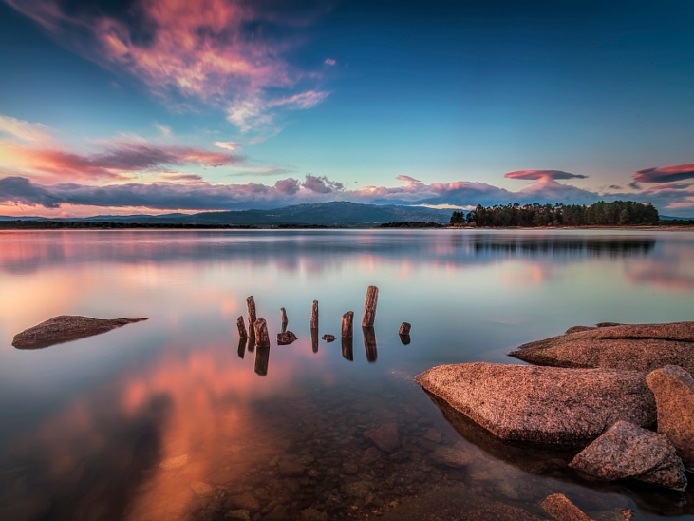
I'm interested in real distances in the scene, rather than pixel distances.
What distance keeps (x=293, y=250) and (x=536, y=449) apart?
52178 mm

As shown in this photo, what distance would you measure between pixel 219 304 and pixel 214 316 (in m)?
2.35

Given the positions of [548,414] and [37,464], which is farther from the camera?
[548,414]

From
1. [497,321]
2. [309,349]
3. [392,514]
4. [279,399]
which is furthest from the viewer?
[497,321]

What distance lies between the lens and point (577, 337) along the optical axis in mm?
11761

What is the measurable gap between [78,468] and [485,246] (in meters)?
68.6

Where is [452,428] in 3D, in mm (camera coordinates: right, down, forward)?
(1975, 3198, 7343)

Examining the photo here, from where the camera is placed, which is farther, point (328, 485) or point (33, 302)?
point (33, 302)

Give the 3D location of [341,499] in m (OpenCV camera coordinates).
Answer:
(-0.10, 3.39, 5.34)

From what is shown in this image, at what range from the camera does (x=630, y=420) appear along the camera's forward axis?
712 centimetres

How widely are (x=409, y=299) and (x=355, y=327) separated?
22.7 feet

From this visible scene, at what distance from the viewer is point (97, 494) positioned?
521cm

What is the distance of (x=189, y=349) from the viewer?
11.7m

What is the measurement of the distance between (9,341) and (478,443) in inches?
580

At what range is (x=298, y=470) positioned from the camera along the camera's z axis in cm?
589

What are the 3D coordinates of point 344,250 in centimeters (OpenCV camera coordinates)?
(-65, -150, 5886)

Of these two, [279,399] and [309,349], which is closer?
[279,399]

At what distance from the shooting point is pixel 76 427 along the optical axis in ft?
22.9

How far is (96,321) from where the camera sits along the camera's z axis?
1367cm

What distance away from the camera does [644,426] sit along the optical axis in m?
7.16

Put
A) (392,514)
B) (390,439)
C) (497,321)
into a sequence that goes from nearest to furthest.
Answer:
(392,514)
(390,439)
(497,321)

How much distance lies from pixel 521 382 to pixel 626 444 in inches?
79.5

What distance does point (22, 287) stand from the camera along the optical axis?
21925 mm
